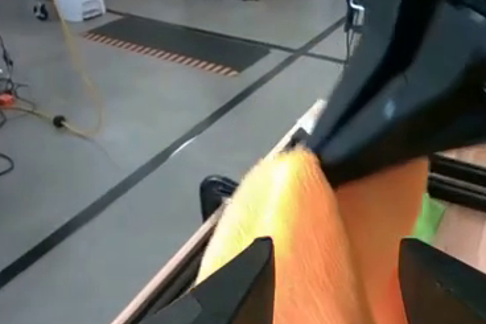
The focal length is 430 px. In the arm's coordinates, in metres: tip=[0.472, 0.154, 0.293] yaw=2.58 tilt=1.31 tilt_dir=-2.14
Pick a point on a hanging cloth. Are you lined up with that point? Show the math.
Hanging cloth: pixel (322, 271)
Going straight down, the gripper lands at: (333, 318)
Offset right in the picture ≈ -0.003 m
Offset up in the picture ≈ 0.012 m
Picture right, in the arm's axes = (cos(yaw), sin(yaw)) = (cos(2.58), sin(2.58)) = (-0.846, 0.533)
Picture up, in the arm's axes = (-sin(yaw), cos(yaw)) = (-0.533, -0.846)
Move = offset right * picture right + offset up * picture up = -0.003 * (-0.846, 0.533) + 0.012 * (-0.533, -0.846) = (-0.004, -0.012) m
Target = tip + move = (0.472, 0.154) + (-0.004, -0.012) = (0.468, 0.142) m
Length of the move = sqrt((-0.004)^2 + (-0.012)^2) = 0.013 m
Lined up (within 0.02 m)? 0.013 < 0.02, so yes
